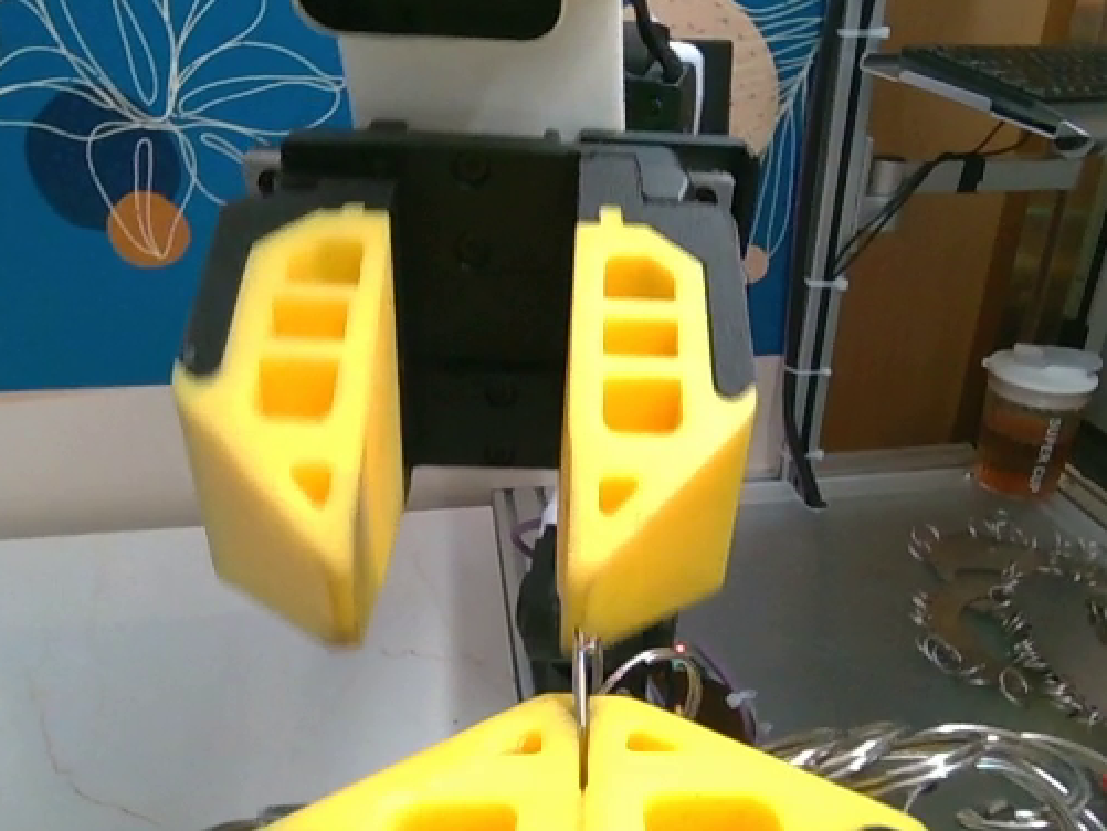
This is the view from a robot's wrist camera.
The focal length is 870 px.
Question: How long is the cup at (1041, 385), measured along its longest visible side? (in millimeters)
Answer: 140 millimetres.

